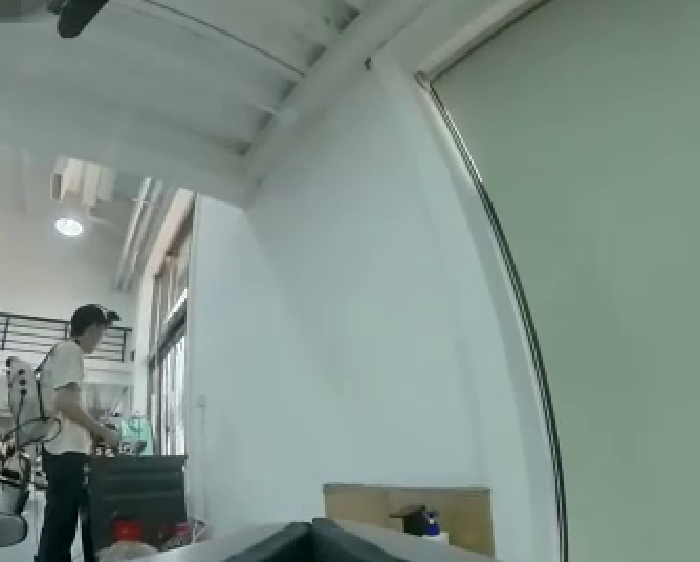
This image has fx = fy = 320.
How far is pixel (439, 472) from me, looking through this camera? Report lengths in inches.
Close to 28.1 inches.
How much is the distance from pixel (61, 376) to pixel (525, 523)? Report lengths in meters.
~1.894 meters
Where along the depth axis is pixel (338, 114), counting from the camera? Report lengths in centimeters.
It's roughly 148.0 centimeters from the lens.
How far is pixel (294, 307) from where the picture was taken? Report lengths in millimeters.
It's 1381 millimeters away.
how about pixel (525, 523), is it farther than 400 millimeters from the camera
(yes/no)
Yes
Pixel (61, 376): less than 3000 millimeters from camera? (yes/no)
Yes
